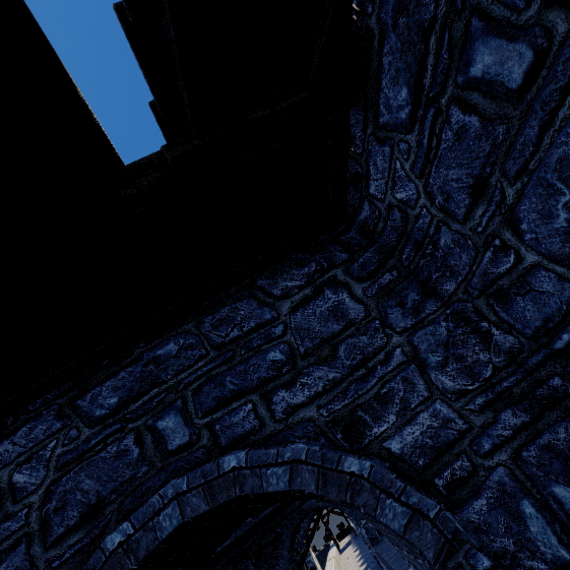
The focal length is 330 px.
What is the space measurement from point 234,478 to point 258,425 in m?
0.43

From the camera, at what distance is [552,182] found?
1.83 meters

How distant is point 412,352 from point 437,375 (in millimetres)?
279

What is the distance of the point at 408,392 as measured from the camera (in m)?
2.79

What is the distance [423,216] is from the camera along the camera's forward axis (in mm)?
2905

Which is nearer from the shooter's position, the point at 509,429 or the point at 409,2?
the point at 409,2

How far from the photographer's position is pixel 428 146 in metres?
2.45

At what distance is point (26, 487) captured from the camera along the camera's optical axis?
2783mm

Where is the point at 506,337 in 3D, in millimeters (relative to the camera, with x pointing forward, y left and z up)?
(2706, -1849, -439)

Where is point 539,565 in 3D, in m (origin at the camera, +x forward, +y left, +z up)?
(2.11, -1.63, -1.79)

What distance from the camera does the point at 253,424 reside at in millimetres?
2817

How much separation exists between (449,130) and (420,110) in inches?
11.2

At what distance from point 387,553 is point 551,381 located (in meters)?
8.89

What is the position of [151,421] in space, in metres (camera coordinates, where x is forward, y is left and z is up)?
(2.95, 1.19, -1.21)

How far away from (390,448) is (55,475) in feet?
9.18

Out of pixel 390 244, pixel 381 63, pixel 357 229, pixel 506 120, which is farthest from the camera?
pixel 357 229

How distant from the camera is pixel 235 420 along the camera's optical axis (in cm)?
286

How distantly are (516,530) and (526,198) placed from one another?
2202 millimetres

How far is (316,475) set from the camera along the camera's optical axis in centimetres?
246

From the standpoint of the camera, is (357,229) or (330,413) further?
(357,229)

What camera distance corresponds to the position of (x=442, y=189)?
255 cm

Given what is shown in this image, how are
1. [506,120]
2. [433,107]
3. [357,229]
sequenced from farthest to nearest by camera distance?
[357,229]
[433,107]
[506,120]

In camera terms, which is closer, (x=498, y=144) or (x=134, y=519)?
(x=498, y=144)
